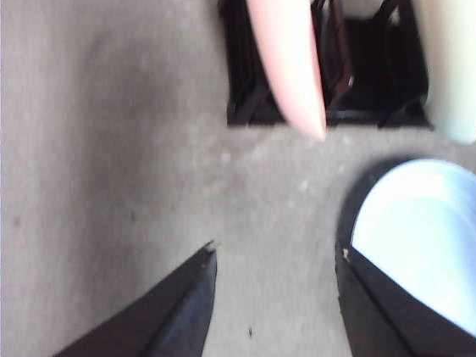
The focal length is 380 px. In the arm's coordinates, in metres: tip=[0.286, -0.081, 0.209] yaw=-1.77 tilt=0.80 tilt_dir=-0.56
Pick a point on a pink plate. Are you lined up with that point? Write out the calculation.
Pink plate: pixel (284, 41)
Spot straight below the gripper: (193, 288)
Offset right in the picture ~ 0.022 m
Offset up in the picture ~ 0.128 m
Picture right, in the arm's axes = (cos(yaw), sin(yaw)) = (cos(-1.77), sin(-1.77)) = (-0.198, -0.980)
Picture up, in the arm's axes = (-sin(yaw), cos(yaw)) = (0.980, -0.198)
Move = offset right * picture right + offset up * picture up = 0.022 * (-0.198, -0.980) + 0.128 * (0.980, -0.198) = (0.121, -0.047) m
New position = tip + move = (0.286, -0.081) + (0.121, -0.047) = (0.407, -0.128) m
Length of the move = sqrt(0.121**2 + (-0.047)**2) = 0.130 m
Lined up (within 0.02 m)? 0.130 >= 0.02, so no
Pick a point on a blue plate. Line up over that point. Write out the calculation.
Blue plate: pixel (440, 249)
Spot straight below the gripper: (193, 288)
Offset right in the picture ~ 0.238 m
Offset up in the picture ~ 0.041 m
Picture right, in the arm's axes = (cos(yaw), sin(yaw)) = (cos(-1.77), sin(-1.77)) = (-0.198, -0.980)
Picture up, in the arm's axes = (-sin(yaw), cos(yaw)) = (0.980, -0.198)
Move = offset right * picture right + offset up * picture up = 0.238 * (-0.198, -0.980) + 0.041 * (0.980, -0.198) = (-0.007, -0.241) m
New position = tip + move = (0.286, -0.081) + (-0.007, -0.241) = (0.279, -0.322) m
Length of the move = sqrt((-0.007)**2 + (-0.241)**2) = 0.241 m
Lined up already (within 0.02 m)? 0.241 >= 0.02, so no
